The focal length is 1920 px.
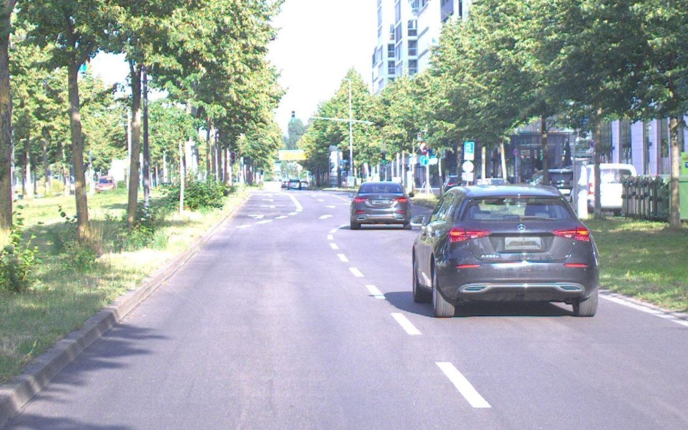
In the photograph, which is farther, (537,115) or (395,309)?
(537,115)

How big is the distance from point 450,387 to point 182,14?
20057 mm

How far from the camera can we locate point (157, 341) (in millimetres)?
18433

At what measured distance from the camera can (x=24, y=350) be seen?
611 inches

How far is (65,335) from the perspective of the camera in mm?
16761

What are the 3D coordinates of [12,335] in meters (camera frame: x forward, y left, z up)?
(16.62, 2.88, -1.04)

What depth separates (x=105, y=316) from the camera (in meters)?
19.2

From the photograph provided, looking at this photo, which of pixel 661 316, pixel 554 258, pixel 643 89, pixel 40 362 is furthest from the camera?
pixel 643 89

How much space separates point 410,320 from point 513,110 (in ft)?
131

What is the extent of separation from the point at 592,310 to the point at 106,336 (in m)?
5.69

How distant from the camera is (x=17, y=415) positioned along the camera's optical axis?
11803 mm

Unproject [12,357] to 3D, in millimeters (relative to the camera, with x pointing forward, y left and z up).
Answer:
(14535, 2514, -1072)

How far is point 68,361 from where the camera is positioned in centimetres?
1491

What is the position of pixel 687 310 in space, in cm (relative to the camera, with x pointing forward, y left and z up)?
(2193, -390, -108)

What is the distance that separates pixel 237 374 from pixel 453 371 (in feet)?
5.71

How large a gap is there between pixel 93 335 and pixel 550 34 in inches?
1397

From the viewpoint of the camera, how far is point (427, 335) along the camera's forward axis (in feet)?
63.3

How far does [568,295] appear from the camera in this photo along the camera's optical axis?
19.8 meters

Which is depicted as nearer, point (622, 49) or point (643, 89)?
point (622, 49)

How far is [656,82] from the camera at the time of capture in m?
43.2

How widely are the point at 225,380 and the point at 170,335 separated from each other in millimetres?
4539

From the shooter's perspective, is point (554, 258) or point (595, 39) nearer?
point (554, 258)

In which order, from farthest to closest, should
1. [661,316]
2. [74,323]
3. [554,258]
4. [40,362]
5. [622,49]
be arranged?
[622,49], [661,316], [554,258], [74,323], [40,362]
